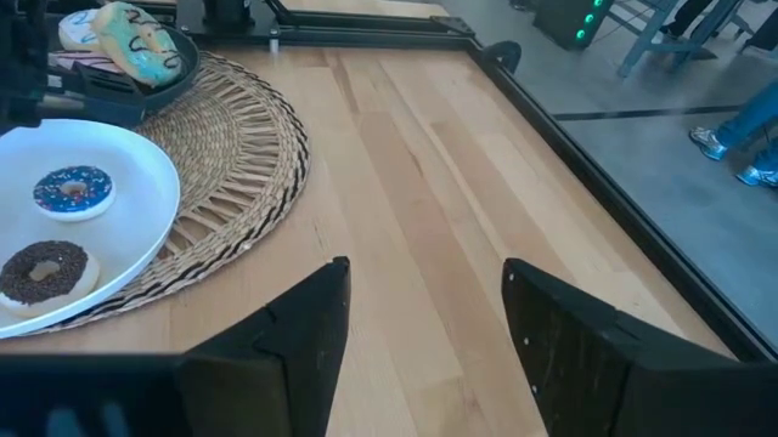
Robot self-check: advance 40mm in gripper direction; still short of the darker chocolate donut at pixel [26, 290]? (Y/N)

Y

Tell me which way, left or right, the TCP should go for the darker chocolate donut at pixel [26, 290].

Left

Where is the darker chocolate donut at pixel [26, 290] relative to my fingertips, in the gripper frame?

226mm to the left, then 67mm down, then 106mm forward

